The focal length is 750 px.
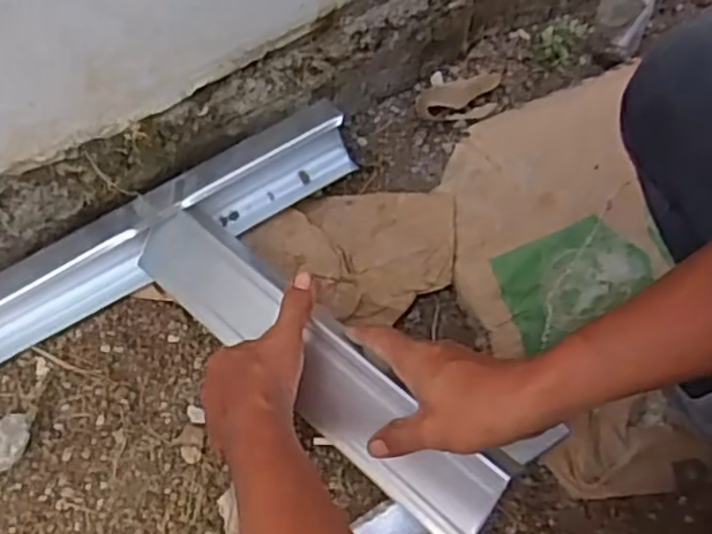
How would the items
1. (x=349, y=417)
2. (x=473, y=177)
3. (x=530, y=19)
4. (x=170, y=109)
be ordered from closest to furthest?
(x=349, y=417) → (x=170, y=109) → (x=473, y=177) → (x=530, y=19)

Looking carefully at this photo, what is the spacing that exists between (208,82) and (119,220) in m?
0.151

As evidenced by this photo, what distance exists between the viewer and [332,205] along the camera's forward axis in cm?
79.0

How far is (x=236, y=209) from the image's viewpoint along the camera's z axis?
0.757 metres

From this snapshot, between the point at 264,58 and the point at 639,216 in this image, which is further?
the point at 639,216

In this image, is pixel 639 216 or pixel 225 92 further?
pixel 639 216

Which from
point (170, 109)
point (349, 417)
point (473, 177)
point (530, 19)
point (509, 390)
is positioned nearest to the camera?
point (509, 390)

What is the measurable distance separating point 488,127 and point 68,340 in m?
0.465

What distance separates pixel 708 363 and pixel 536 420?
106 mm

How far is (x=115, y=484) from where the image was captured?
70.5 centimetres

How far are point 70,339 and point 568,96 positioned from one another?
1.829 feet

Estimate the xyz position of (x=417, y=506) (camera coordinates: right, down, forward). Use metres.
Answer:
(0.045, 0.174, 0.543)

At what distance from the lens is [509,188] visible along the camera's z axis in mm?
761

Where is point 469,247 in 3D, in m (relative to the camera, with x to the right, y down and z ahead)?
(0.114, -0.019, 0.754)

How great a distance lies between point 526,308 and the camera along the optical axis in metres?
0.751

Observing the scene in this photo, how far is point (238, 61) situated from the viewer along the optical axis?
0.658 m

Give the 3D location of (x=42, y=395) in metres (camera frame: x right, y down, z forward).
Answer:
(-0.300, 0.123, 0.710)

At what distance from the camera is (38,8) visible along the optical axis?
50.4 centimetres

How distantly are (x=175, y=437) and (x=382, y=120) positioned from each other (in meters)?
0.400

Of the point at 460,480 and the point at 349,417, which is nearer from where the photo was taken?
the point at 460,480

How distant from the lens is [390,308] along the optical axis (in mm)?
746

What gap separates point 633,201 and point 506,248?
0.493 feet

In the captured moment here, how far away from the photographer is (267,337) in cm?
55.4
